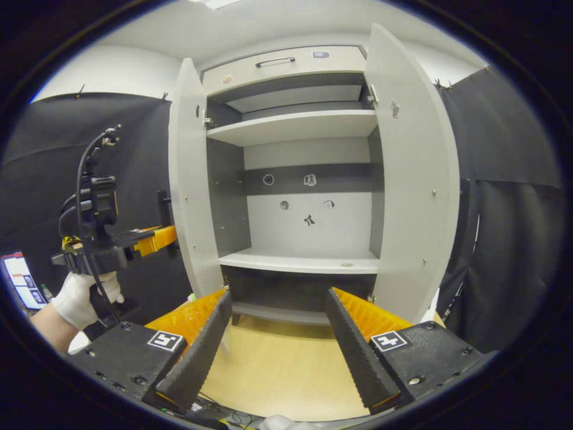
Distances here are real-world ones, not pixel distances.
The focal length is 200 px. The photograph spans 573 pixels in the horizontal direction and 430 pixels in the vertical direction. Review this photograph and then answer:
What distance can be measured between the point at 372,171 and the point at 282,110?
458mm

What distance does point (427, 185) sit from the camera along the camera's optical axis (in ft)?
0.646

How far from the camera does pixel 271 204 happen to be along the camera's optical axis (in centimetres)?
80.7

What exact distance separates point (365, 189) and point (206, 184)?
565 mm

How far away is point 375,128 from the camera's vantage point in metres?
0.481

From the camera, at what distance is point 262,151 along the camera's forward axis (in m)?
0.761

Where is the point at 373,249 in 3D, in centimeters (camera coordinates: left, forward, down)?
(-31.9, 63.7, 14.1)

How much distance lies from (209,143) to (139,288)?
1.045 m

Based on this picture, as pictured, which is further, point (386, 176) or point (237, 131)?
point (237, 131)

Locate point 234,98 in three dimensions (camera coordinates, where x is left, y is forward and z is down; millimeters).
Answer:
(173, 530, -456)

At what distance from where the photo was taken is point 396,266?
318 mm

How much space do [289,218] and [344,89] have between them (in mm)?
616

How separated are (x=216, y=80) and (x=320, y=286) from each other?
0.943 m

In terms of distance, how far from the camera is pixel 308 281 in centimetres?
74.1

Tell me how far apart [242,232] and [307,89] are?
2.188 feet

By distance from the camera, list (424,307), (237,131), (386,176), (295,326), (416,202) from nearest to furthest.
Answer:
1. (424,307)
2. (416,202)
3. (386,176)
4. (237,131)
5. (295,326)

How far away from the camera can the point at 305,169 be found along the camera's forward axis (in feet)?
2.421

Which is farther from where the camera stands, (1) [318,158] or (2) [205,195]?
(1) [318,158]

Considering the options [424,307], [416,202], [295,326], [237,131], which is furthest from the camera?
[295,326]

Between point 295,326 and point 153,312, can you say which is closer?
point 295,326

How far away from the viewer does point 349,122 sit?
455 mm

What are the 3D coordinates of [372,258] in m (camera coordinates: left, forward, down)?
(-0.292, 0.586, 0.163)

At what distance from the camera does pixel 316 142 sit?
0.697 m
